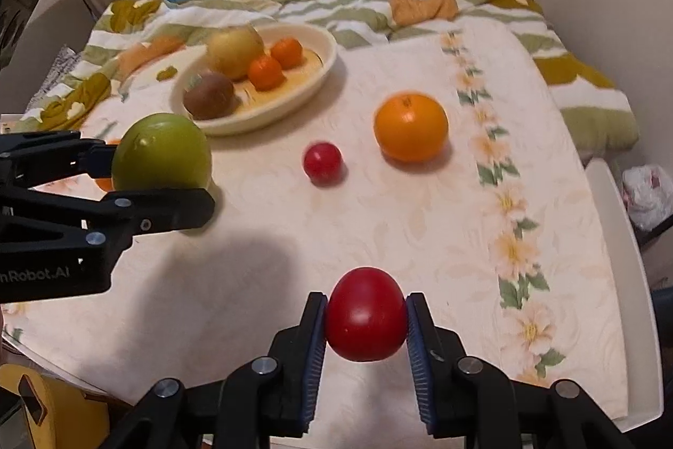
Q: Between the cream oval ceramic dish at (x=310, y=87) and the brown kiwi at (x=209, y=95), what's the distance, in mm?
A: ~103mm
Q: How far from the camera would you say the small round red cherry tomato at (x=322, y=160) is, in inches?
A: ~9.6in
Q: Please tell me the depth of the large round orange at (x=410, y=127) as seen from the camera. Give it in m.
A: ~0.231m
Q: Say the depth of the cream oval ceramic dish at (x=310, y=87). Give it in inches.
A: ~11.0in
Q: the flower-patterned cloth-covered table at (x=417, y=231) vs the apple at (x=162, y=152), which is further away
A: the flower-patterned cloth-covered table
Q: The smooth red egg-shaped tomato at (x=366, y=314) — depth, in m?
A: ~0.107m
